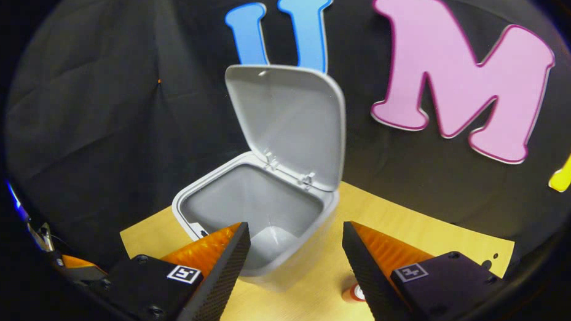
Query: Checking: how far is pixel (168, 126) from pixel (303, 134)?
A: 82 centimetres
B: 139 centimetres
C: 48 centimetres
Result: A
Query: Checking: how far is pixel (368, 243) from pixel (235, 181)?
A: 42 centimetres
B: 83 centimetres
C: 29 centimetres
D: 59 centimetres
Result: C
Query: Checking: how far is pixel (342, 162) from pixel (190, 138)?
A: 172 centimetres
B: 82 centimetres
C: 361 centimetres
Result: B
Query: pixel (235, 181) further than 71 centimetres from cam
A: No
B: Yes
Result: A
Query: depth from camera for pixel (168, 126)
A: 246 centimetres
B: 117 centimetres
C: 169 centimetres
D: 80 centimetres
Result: D
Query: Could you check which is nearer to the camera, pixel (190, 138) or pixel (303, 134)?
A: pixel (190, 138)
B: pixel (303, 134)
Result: B
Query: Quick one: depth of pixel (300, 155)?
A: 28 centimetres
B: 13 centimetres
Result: A
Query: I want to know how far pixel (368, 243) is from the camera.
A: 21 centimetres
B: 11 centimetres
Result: B
